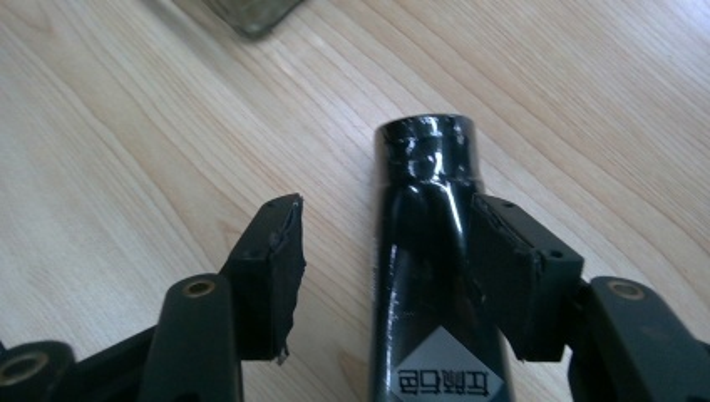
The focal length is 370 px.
Depth to the black tube at <426, 226>, please. Measure in cm. Answer: Approx. 12.6 centimetres.
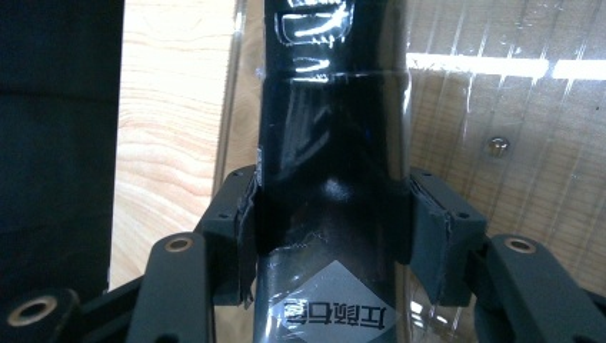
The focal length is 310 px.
Depth to point <592, 153>, please. Measure in cm. Answer: Approx. 10.8 centimetres.
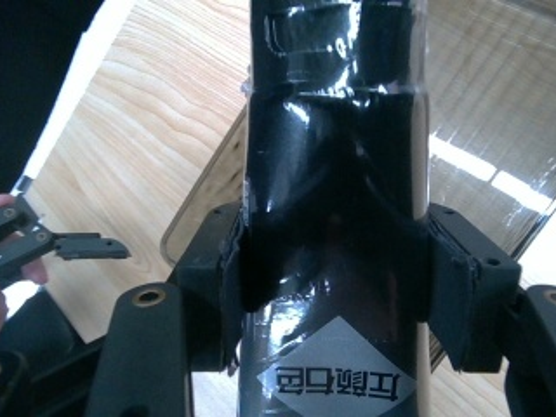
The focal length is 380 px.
Depth to the bin at <520, 112>, please. Measure in cm. Answer: Approx. 22.0 centimetres.
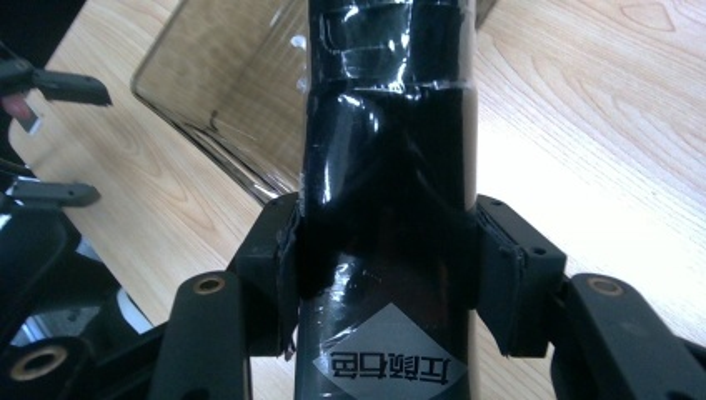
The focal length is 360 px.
Depth to point <345, 360>, please. Measure in cm. Answer: Approx. 7.9 centimetres.
